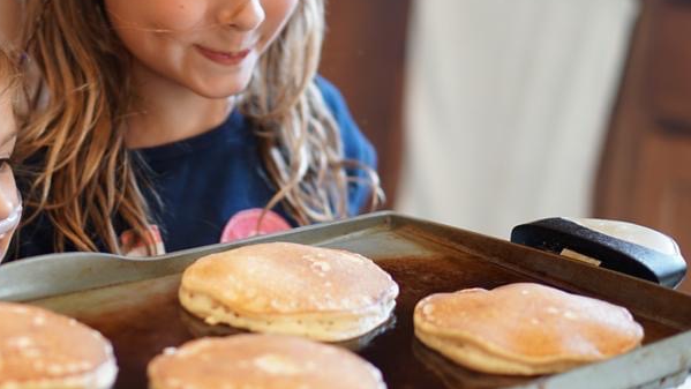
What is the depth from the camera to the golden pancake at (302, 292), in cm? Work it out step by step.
Edge pixels: (182, 274), (396, 304)
Real size across the view ≈ 10.5 cm
Size in the image = √((396 − 182)² + (304 − 274)²) = 216 px
Focal length ≈ 2560 px
Distance from the camera = focal length × real size / size in the image = 2560 × 10.5 / 216 = 124.4 cm
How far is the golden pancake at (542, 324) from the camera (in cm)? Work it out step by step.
Edge pixels: (413, 329), (643, 329)
Real size across the view ≈ 10.9 cm
Size in the image = 643 − 413 = 230 px
Distance from the camera = focal length × real size / size in the image = 2560 × 10.9 / 230 = 121.3 cm
